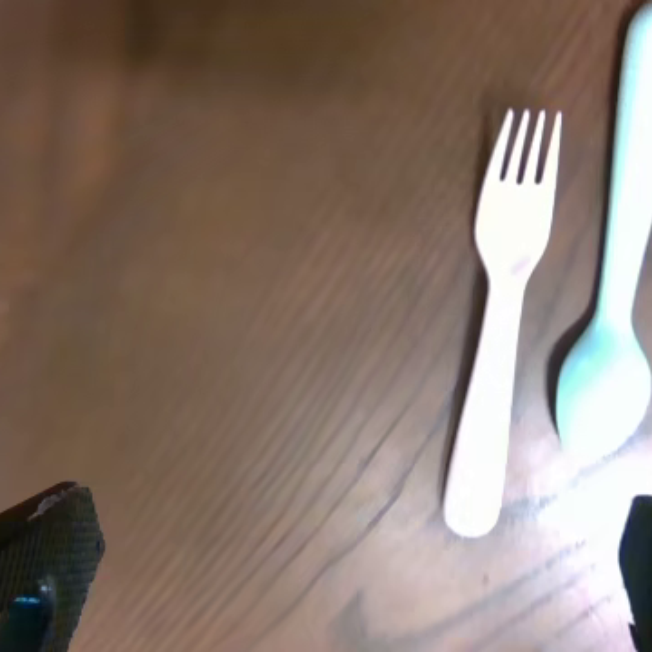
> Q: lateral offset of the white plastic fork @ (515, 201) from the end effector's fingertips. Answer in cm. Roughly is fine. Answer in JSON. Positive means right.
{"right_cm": 6}
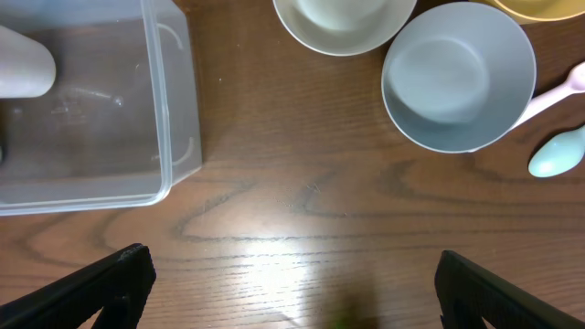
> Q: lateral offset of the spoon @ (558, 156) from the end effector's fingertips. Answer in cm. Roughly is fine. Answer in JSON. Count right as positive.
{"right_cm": 25}
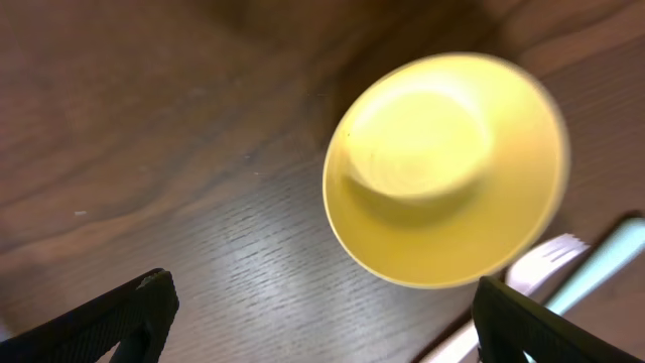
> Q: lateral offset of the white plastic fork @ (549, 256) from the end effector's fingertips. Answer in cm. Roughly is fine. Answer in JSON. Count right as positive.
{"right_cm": 16}
